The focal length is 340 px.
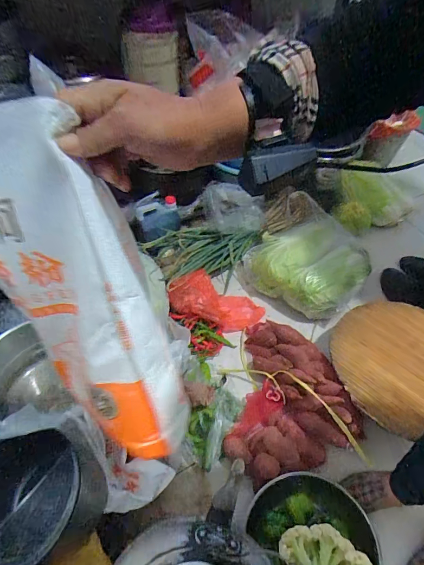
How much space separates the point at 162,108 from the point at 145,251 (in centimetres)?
92.0

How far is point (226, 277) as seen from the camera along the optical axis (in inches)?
51.20

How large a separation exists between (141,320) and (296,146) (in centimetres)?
22.4

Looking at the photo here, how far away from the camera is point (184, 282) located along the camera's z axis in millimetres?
1099

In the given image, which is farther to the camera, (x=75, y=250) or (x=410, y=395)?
(x=410, y=395)

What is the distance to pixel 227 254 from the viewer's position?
1287mm

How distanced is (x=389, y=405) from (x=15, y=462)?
900mm

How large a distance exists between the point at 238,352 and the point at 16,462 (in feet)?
2.198

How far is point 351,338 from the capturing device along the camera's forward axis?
3.185ft

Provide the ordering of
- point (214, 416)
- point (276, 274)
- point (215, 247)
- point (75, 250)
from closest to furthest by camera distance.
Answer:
point (75, 250) → point (214, 416) → point (276, 274) → point (215, 247)

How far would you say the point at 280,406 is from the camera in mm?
925

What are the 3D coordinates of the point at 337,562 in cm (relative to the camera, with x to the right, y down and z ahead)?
(25.7, 57.3, 62.5)

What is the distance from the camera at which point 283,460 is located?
80.5cm

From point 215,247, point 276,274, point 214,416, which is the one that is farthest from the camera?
point 215,247

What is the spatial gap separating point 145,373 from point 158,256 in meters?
0.856

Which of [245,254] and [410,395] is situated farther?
[245,254]

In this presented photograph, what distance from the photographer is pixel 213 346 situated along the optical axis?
1.084m

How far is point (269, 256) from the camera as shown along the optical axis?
1195mm

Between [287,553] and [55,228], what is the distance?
758 millimetres

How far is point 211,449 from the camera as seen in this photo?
0.848 metres

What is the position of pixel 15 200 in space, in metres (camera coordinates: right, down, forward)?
(-0.173, -0.070, 0.308)

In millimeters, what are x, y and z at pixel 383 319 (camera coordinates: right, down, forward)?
(534, 120, 1036)

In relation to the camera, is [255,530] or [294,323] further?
[294,323]
